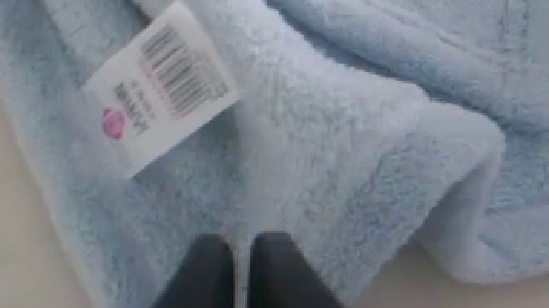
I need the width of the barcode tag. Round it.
roughly 0.04 m
